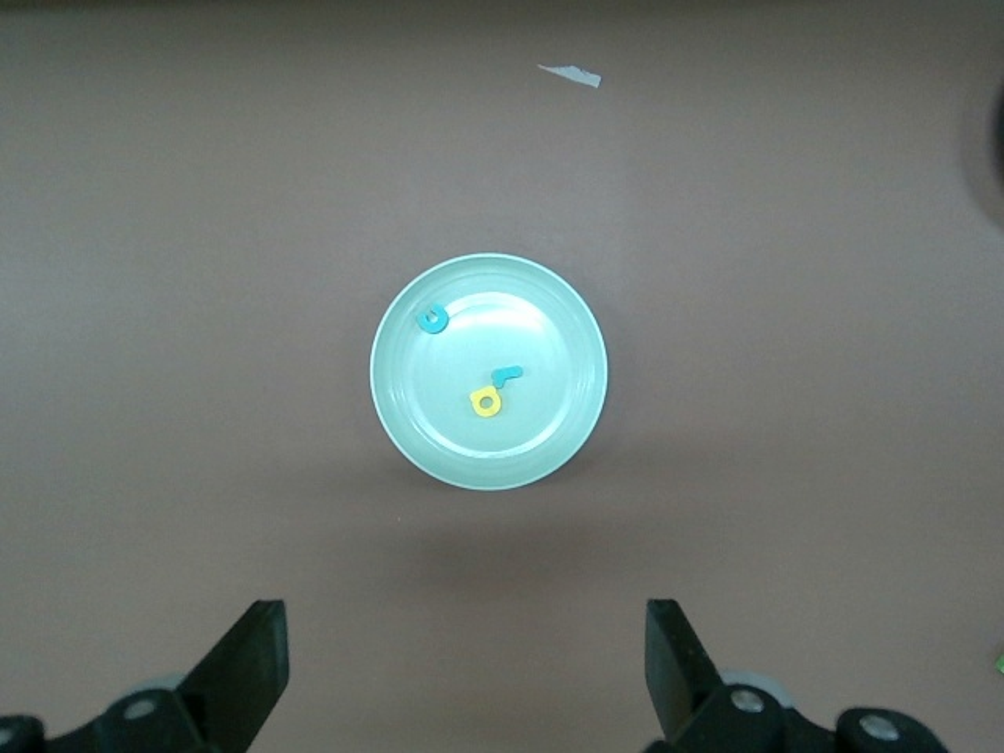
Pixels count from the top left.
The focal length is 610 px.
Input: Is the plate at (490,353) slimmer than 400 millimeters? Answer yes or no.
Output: yes
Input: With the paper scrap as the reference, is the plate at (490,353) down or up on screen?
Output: down
